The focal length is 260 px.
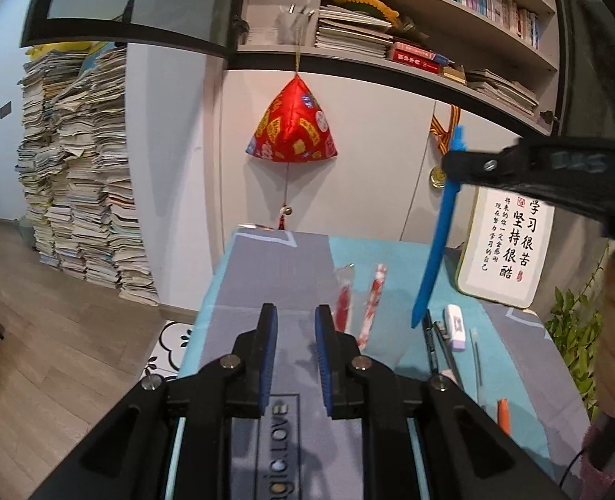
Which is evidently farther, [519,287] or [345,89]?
[345,89]

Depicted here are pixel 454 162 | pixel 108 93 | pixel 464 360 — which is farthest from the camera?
pixel 108 93

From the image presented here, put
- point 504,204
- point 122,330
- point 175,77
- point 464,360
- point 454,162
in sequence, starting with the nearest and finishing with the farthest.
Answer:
1. point 454,162
2. point 464,360
3. point 504,204
4. point 175,77
5. point 122,330

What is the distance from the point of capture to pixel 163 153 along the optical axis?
1.753 ft

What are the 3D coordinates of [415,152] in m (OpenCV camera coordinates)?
(0.279, -0.249, 0.591)

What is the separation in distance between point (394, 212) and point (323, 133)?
0.315 metres

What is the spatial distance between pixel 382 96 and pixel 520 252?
1.481ft

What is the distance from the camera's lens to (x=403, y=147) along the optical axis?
0.586 meters

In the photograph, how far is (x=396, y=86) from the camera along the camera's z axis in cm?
51.3

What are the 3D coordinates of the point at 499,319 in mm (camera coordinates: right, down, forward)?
(327, 118, 341)

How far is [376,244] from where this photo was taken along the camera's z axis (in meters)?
0.488

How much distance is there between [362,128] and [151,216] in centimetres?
60.9

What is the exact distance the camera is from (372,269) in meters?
0.421

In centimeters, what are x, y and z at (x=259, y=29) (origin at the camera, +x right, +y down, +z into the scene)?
(-12.1, -57.5, 48.8)

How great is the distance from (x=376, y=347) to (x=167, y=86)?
2.140 ft

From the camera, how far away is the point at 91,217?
736 mm

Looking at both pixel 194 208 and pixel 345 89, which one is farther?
pixel 194 208

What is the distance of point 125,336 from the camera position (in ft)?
2.474

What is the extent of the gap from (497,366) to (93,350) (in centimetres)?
113.9

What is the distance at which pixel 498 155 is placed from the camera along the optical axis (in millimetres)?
93

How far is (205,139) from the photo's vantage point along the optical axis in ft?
1.753

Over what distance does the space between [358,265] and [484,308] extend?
0.241 metres

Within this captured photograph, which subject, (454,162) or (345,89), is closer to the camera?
(454,162)
